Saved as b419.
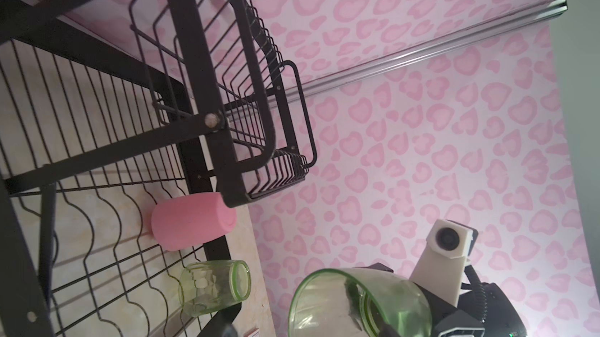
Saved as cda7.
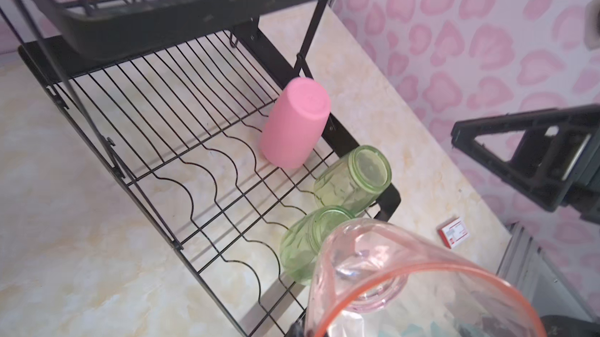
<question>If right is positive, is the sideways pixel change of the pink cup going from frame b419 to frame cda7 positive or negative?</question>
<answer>positive</answer>
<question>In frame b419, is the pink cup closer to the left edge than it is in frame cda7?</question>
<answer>yes</answer>
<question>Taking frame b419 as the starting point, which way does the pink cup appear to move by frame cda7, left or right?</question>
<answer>right</answer>
